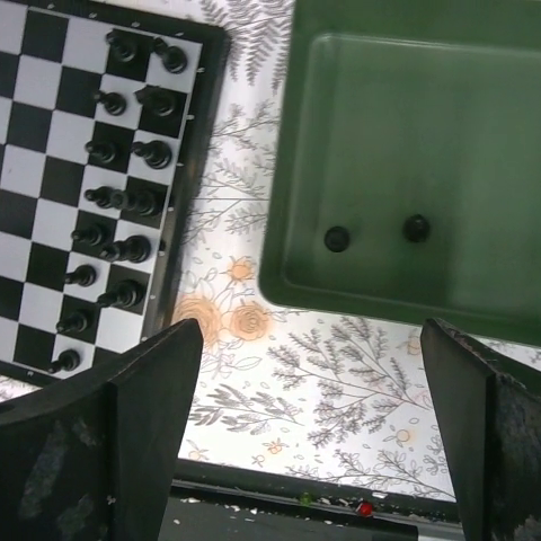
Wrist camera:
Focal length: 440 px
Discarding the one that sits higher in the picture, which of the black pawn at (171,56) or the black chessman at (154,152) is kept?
The black chessman
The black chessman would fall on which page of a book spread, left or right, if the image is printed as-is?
Left
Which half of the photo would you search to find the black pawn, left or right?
Left
